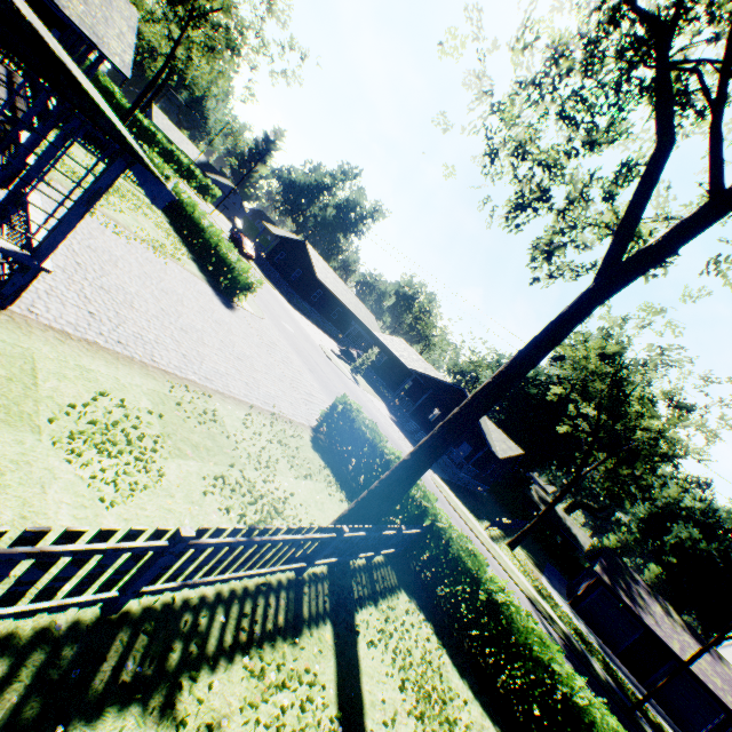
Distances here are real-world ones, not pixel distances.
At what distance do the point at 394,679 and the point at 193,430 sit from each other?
620 cm

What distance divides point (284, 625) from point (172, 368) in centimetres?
644

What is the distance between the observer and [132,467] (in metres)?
5.82

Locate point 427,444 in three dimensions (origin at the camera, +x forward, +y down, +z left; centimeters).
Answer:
(852, 182, -142)

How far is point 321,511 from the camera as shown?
9.55 m

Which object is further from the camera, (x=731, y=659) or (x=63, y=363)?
(x=731, y=659)

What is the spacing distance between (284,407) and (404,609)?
745cm

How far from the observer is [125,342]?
8.52 m

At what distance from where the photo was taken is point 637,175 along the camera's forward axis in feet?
29.9

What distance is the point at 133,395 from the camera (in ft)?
23.8

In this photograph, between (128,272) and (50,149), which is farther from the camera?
(128,272)

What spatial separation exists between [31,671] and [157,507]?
8.10 feet

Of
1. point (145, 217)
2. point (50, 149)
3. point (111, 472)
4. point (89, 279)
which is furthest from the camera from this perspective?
point (145, 217)

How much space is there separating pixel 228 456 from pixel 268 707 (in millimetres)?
4622

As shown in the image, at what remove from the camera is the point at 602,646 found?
26422mm

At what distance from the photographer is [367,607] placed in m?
7.82

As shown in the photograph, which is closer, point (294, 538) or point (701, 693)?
point (294, 538)

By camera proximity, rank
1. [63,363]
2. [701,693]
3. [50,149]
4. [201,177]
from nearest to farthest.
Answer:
[63,363] < [50,149] < [701,693] < [201,177]

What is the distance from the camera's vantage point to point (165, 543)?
3838 mm

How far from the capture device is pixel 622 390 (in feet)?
85.3

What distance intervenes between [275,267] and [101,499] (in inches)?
1905

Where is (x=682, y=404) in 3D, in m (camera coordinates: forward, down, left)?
(21.80, 2.28, -18.83)

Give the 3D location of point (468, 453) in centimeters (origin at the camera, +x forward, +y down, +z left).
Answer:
(3719, 889, -1040)
